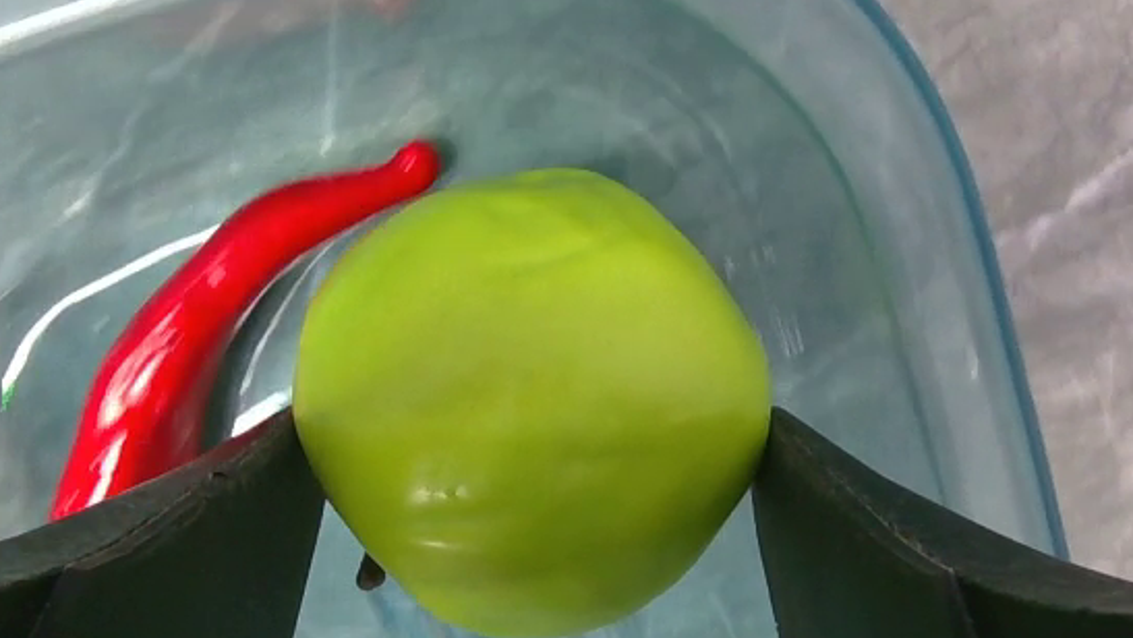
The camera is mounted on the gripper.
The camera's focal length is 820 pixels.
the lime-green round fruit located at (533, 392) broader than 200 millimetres Nope.
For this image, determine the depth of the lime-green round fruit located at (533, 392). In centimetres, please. Roughly 11.1 centimetres.
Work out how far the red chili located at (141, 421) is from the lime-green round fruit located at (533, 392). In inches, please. Roughly 4.3 inches.
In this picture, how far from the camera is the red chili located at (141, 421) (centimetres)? Roughly 17.5 centimetres.
